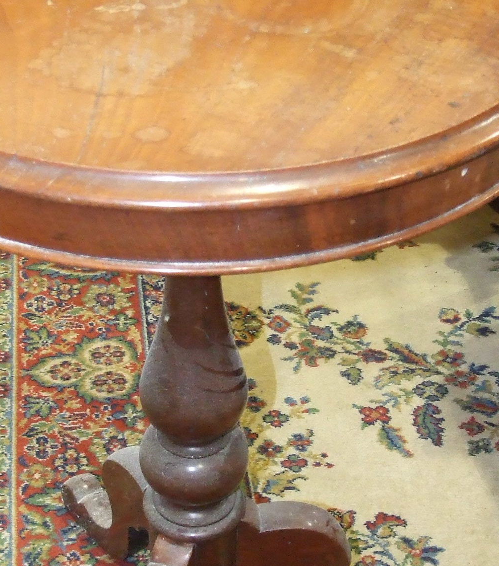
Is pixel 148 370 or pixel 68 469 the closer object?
pixel 148 370

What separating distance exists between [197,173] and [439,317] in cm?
123

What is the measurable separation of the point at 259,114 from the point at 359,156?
0.08 m

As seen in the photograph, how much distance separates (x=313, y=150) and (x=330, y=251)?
7cm

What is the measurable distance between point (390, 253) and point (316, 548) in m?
0.83

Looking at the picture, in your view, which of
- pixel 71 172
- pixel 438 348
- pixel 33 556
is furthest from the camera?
pixel 438 348

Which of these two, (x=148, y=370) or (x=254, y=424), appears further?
(x=254, y=424)

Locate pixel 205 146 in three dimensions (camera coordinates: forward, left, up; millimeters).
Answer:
(782, 30, 93)

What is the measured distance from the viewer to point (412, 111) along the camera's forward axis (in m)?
0.82

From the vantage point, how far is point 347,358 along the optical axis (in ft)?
6.04

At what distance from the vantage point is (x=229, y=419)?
118 cm

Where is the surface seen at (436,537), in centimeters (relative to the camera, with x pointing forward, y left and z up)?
(156, -26, -35)

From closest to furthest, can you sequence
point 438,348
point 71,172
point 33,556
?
point 71,172, point 33,556, point 438,348

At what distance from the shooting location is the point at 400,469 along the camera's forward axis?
1657 millimetres

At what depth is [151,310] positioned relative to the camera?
1930 mm

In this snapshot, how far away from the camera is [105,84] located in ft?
2.77

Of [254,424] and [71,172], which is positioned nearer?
[71,172]

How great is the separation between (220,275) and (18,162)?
18cm

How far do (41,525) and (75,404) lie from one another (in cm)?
24

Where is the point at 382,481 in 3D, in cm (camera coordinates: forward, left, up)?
(164, -19, -29)

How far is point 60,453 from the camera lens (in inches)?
65.7

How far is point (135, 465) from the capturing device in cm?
142

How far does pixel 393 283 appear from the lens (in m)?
2.00
